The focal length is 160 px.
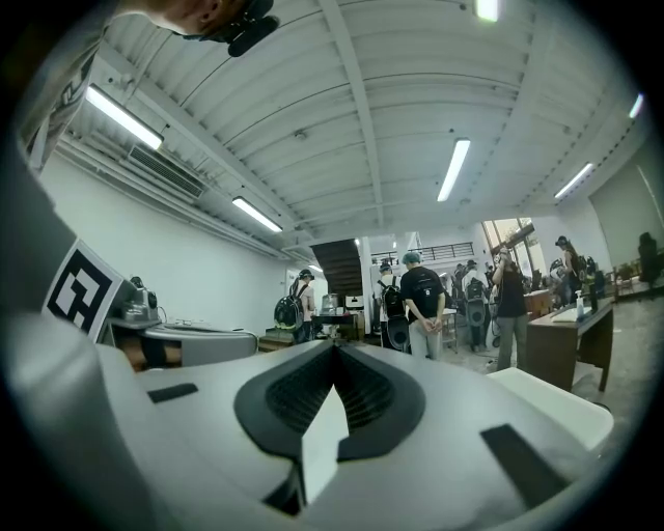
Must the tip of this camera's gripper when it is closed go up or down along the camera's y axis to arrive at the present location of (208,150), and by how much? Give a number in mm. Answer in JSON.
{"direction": "up", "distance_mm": 1311}

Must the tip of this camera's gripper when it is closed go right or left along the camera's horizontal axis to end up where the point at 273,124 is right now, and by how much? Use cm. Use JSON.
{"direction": "left", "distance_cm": 64.1}

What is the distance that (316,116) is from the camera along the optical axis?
4.185 feet

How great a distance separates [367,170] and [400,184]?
662mm

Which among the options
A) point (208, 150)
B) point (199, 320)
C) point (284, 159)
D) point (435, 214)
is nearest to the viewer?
point (208, 150)

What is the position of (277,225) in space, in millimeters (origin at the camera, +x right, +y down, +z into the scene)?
(-1055, -687, 2829)

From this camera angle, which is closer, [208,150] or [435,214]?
[208,150]

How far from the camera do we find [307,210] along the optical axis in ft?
9.779

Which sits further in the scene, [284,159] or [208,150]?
[284,159]

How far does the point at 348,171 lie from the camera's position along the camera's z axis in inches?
81.92

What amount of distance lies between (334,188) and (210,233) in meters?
2.693

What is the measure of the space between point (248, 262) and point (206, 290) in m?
1.307

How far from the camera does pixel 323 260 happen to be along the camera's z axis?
4.722 m

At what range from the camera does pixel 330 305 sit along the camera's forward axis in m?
4.298

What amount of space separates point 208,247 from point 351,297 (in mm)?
3595

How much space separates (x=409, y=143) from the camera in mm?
1558

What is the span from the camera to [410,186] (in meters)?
2.331

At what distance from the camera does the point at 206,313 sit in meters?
2.464

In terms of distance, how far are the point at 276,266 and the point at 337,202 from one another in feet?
9.787

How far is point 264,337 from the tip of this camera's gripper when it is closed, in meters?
4.291

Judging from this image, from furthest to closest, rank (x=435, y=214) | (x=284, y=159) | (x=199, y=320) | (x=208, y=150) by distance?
(x=435, y=214)
(x=199, y=320)
(x=284, y=159)
(x=208, y=150)

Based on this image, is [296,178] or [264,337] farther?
[264,337]

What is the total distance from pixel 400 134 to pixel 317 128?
966 millimetres

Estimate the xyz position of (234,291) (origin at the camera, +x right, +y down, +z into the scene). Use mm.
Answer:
(-2255, 697, 3214)

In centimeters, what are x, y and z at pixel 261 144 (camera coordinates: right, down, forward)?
(-85.9, -141.4, 152.9)

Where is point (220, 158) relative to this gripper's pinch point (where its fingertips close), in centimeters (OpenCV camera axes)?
(-132.1, -127.6, 129.5)

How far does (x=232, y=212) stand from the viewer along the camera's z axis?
2.753 meters
